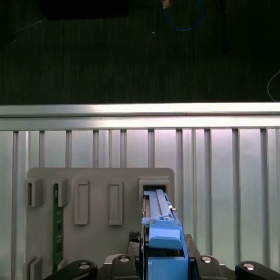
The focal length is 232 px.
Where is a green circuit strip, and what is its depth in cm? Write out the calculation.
Position in the image: (58, 224)
Endpoints: (58, 184), (58, 265)
Apparent size = 265 - 184 = 81 px
True size: about 10.8 cm
Depth = focal length * true size / apparent size = 232 * 10.8 / 81 = 30.9 cm
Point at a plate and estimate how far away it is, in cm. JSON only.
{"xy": [99, 175], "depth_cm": 31.9}
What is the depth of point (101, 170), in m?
0.320
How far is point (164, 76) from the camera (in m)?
1.155
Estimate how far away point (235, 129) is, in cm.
32.9
